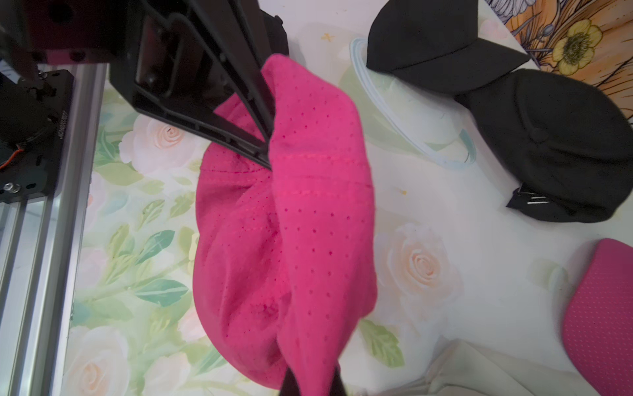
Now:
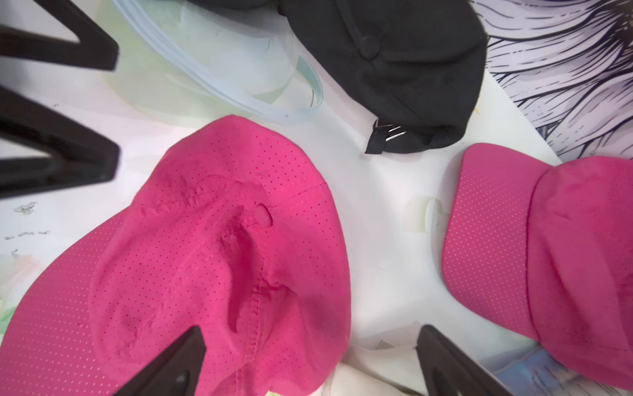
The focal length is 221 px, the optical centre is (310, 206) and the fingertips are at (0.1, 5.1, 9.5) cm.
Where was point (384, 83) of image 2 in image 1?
[542, 161]
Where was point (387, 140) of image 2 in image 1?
[528, 203]
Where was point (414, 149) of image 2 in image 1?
[553, 217]
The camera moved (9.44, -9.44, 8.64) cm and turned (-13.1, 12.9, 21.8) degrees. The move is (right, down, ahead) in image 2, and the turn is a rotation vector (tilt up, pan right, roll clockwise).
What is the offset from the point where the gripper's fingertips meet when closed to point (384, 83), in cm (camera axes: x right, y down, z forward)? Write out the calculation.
Match in image 1: (542, 161)
Lens distortion: small
Corrected for the turn = (542, 161) rotated by (13.1, -12.9, -21.8) degrees = (437, 48)
Parallax in x = 437 - 384 = 53 px
Pixels from centre = 437 - 310 = 127 px
Depth = (focal length * move right - pixels from centre * move ahead) / parallax = (221 * 9.44 - 127 * 8.64) / 53 = (2086.24 - 1097.28) / 53 = 988.96 / 53 = 18.7 cm
Right of the camera ≈ 6.2 cm
Down from the camera ≈ -9.7 cm
Offset = (right, down, depth) - fingertips = (6.2, -9.7, 18.7) - (0.1, 5.1, 9.5) = (6.1, -14.8, 9.2) cm
Would the fingertips close on that exact spot? no
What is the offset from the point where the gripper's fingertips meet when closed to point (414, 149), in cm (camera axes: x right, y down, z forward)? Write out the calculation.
Match in image 1: (553, 217)
Lens distortion: small, but non-square pixels can throw off triangulation
Depth by eye ≈ 20.7 cm
Right of the camera ≈ 9.8 cm
Down from the camera ≈ -5.0 cm
Offset = (right, down, depth) - fingertips = (9.8, -5.0, 20.7) - (0.1, 5.1, 9.5) = (9.7, -10.1, 11.2) cm
Would the fingertips close on that exact spot? no
